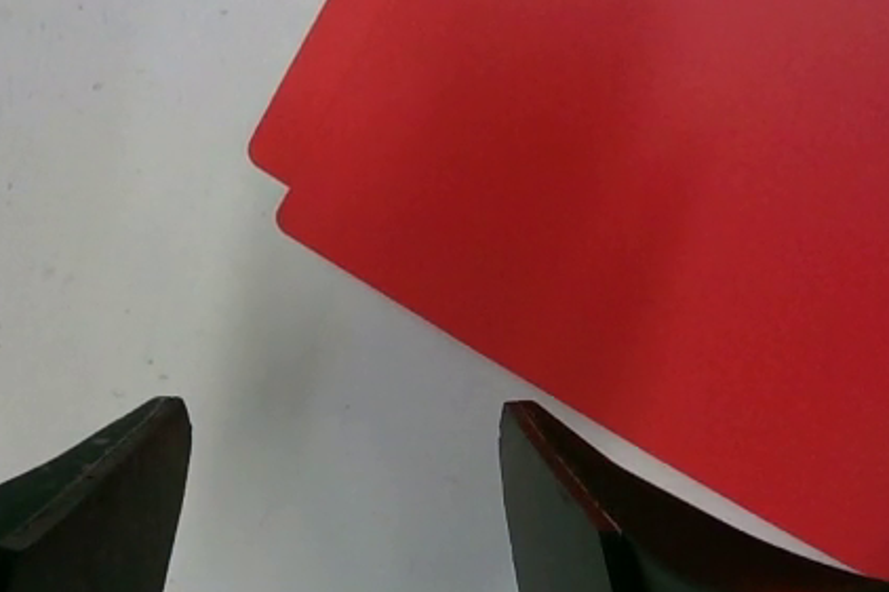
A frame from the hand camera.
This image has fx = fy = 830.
Work out how far left or right the red folder at column 675, row 121 is from the claw. Report lengths in inches. 3.3 right
Going 2 inches along the direction the fingers point: short of the red folder at column 675, row 121 still? Return a boolean. true
